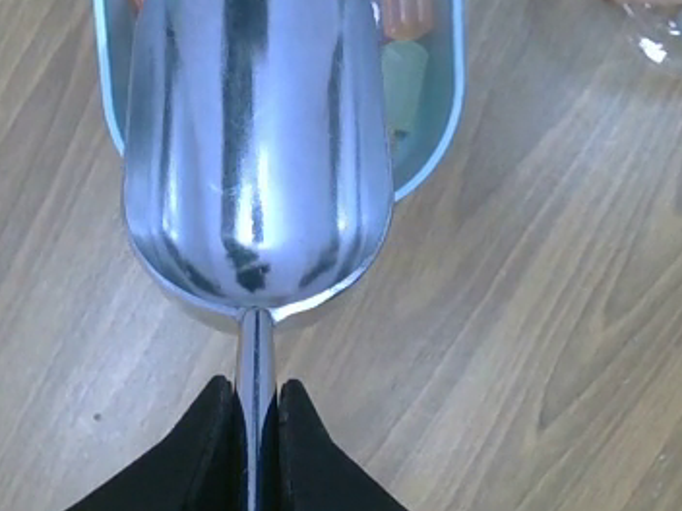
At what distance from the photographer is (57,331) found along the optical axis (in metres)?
0.265

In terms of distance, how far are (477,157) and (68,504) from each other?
19.5cm

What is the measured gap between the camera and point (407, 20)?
245 millimetres

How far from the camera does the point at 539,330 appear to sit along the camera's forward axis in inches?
10.87

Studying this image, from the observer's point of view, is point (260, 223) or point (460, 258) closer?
point (260, 223)

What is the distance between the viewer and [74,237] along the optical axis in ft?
0.854

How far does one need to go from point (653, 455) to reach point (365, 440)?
0.354ft

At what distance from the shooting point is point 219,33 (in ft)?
0.406

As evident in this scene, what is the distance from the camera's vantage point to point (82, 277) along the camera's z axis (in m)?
0.263

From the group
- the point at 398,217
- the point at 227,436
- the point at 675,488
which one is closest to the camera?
the point at 227,436

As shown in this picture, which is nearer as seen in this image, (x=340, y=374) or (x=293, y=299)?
(x=293, y=299)

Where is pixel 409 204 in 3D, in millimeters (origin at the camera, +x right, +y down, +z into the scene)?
(23, -18, 267)

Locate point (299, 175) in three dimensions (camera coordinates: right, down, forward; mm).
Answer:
(-7, -13, 122)

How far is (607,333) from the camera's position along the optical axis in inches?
10.95

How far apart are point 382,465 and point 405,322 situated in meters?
0.055

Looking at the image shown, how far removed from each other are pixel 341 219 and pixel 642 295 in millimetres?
186

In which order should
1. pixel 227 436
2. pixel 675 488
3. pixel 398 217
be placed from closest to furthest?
1. pixel 227 436
2. pixel 398 217
3. pixel 675 488

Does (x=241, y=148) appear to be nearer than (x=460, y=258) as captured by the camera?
Yes

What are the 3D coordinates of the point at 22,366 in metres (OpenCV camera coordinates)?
(-0.115, 0.040, 0.265)

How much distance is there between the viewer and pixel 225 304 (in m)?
0.129

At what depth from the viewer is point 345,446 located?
0.278 m

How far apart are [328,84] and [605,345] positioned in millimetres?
191

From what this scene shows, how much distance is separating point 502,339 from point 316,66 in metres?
0.173
